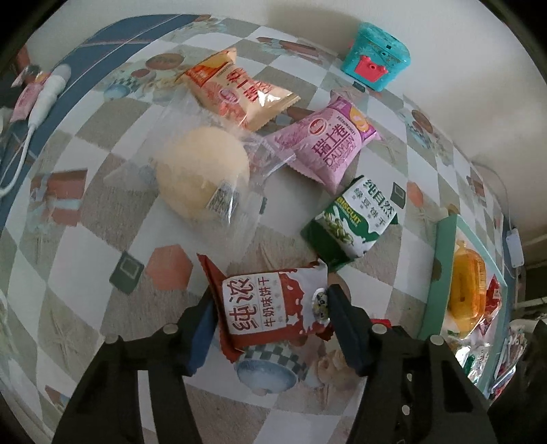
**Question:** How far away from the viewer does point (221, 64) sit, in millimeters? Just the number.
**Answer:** 123

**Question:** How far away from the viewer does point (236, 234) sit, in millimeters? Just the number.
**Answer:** 136

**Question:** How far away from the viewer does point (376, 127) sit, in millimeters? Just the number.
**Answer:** 202

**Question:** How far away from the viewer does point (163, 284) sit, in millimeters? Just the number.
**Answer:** 117

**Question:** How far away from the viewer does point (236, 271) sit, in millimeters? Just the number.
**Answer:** 131

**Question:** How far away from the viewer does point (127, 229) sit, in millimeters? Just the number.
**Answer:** 118

